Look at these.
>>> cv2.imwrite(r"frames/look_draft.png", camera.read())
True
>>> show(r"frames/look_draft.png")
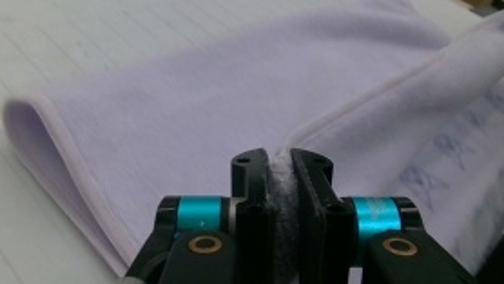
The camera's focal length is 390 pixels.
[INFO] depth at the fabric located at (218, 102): 0.228 metres
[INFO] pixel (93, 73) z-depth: 0.217 metres
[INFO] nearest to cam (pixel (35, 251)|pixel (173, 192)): pixel (35, 251)
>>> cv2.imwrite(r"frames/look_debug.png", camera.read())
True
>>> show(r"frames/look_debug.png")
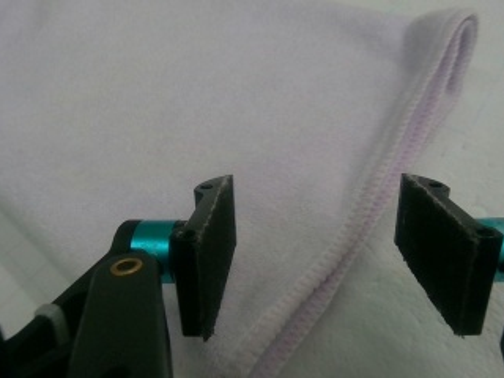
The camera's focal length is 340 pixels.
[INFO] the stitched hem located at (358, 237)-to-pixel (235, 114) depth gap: 0.057 metres
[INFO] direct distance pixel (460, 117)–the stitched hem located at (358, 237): 0.082 metres
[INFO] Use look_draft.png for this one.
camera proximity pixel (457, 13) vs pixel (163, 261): pixel (163, 261)
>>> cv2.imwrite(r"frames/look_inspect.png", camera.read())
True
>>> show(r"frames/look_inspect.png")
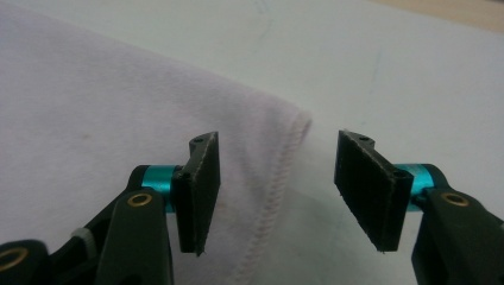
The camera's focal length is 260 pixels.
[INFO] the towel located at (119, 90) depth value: 0.141 metres
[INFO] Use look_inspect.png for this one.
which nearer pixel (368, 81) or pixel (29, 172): pixel (29, 172)
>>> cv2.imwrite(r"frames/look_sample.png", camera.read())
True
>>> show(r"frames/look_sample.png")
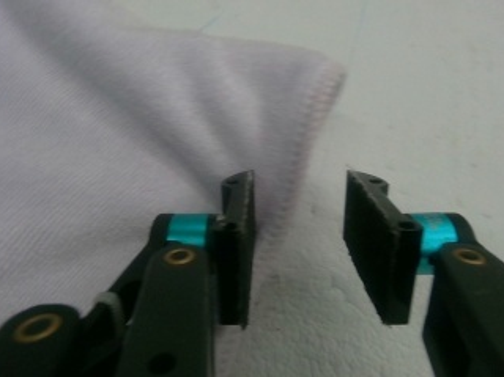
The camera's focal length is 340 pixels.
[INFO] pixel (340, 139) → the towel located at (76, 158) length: 0.103 metres
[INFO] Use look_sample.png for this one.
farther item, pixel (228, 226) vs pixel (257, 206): pixel (257, 206)
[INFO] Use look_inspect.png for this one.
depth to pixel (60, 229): 0.105 metres
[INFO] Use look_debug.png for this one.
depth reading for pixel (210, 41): 0.218 metres
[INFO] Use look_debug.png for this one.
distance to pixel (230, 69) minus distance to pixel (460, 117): 0.050 metres
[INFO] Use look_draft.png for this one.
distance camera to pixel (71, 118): 0.184 metres
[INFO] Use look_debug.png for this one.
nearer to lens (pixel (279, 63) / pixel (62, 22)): pixel (279, 63)
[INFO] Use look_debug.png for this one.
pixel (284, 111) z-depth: 0.170 metres
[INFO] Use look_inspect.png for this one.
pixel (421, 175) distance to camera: 0.072 metres
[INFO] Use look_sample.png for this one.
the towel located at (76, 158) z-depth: 0.120 metres
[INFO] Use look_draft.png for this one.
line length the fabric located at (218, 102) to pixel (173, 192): 0.075 metres
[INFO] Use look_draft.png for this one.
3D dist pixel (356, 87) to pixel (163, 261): 0.233 metres
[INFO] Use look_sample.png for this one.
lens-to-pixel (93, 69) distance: 0.131 metres
